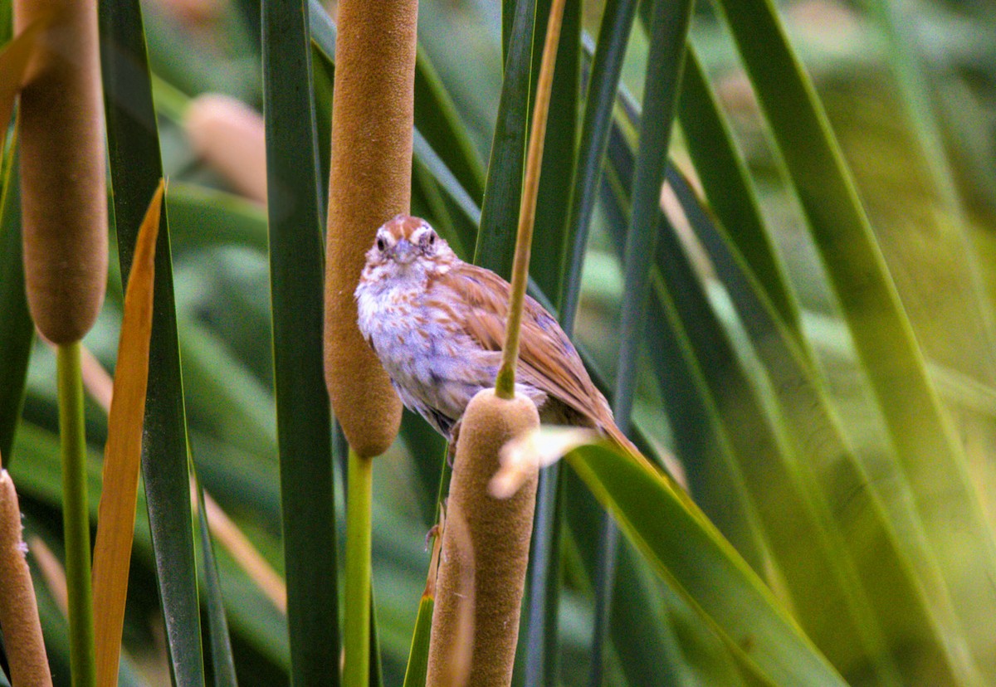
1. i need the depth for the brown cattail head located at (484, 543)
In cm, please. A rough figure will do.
~35 cm.
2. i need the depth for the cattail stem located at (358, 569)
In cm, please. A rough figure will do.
~42 cm.
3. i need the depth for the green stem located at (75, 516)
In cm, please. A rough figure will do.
~38 cm.
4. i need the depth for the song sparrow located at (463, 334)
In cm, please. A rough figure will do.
~50 cm.
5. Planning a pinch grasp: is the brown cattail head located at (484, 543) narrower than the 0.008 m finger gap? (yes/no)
No.
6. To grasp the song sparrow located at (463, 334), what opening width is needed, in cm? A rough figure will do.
~5 cm.
